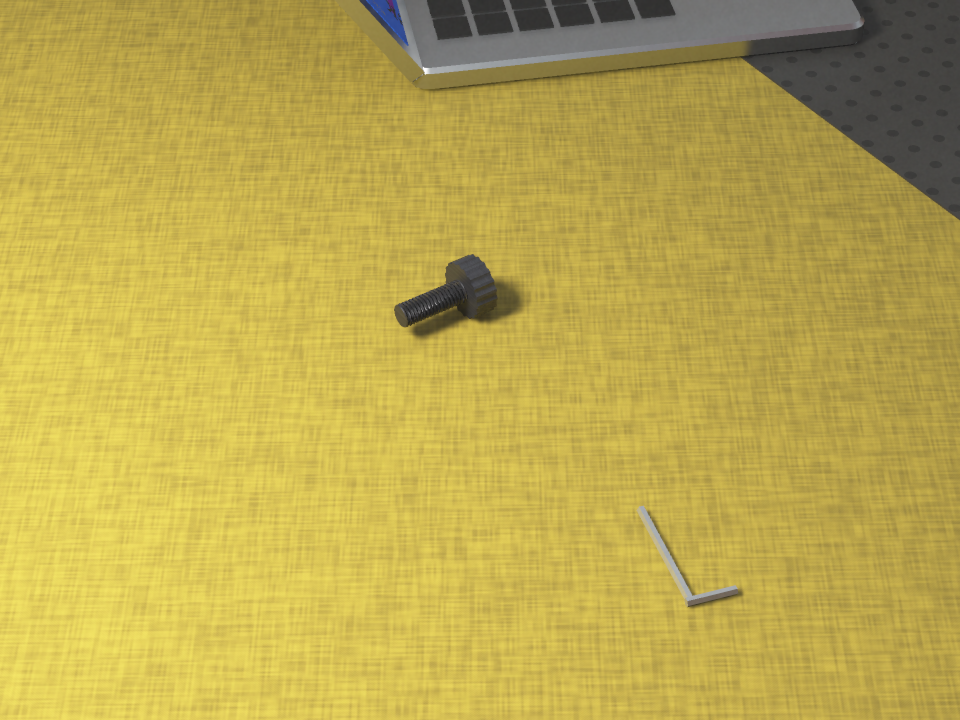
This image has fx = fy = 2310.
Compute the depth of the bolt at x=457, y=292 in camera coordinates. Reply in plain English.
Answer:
90.8 cm from the camera.
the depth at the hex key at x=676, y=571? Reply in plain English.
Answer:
Maybe 80.6 cm.
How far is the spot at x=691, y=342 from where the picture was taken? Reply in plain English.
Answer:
That's 90.6 cm.
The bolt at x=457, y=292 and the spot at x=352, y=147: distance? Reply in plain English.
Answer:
I'd say 13.1 cm.
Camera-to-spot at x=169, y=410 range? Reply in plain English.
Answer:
87.9 cm, roughly.
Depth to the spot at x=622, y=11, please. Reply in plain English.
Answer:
About 106.6 cm.
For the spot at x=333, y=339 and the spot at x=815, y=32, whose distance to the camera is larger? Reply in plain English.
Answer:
It would be the spot at x=815, y=32.
